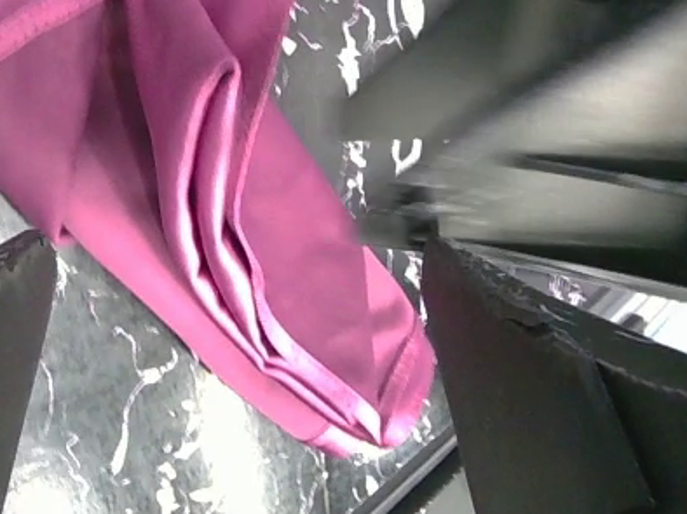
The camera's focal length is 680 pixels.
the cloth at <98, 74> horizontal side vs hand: left
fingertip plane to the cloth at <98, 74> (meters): 0.065
